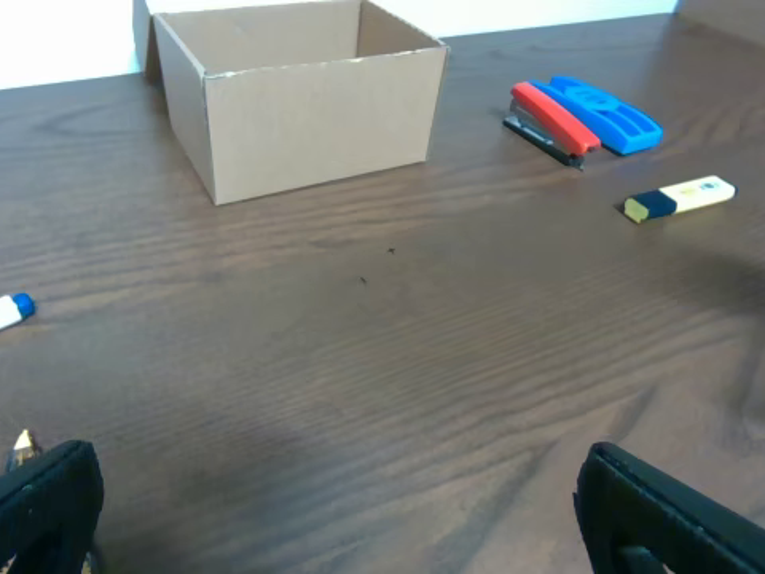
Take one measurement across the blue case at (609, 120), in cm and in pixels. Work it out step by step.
True size ≈ 12.4 cm
Edges: (551, 81), (651, 148)
Apparent size = √((651 - 551)² + (148 - 81)²) = 120 px
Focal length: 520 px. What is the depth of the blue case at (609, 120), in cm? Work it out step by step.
Depth = focal length · true size / apparent size = 520 · 12.4 / 120 = 53.7 cm
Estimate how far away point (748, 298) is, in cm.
35.4
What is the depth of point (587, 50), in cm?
70.6
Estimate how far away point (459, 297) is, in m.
0.34
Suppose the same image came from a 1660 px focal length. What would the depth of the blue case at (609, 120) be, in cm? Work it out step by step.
Depth = focal length · true size / apparent size = 1660 · 12.4 / 120 = 171.5 cm
